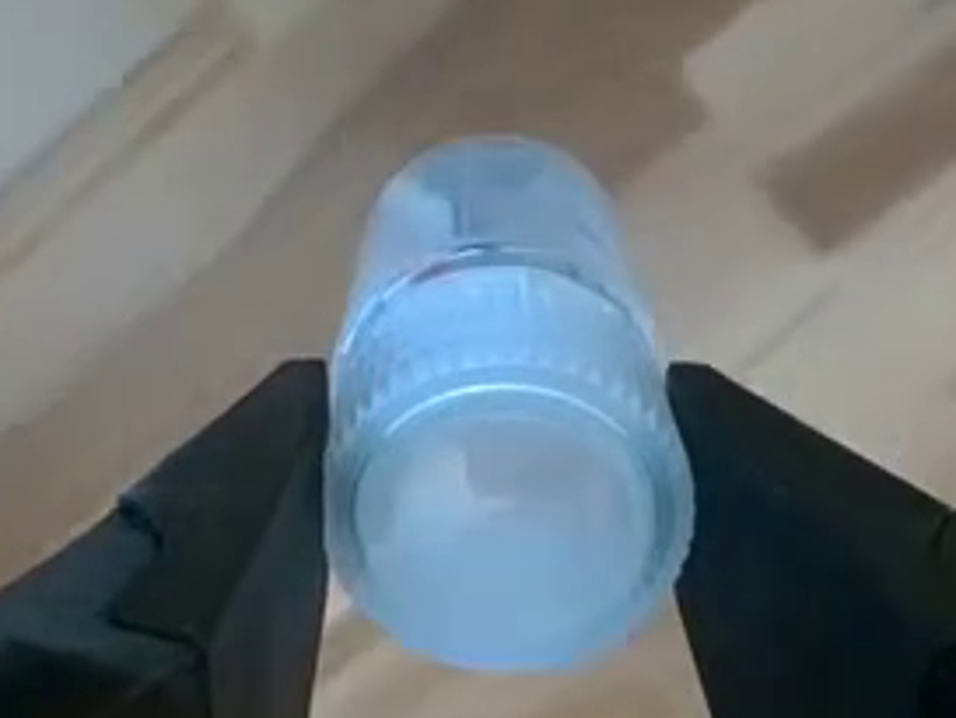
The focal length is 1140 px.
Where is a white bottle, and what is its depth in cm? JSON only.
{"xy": [488, 373], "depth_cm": 9.2}
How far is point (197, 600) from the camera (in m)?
0.062
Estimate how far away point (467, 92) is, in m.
0.181
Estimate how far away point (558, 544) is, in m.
0.094
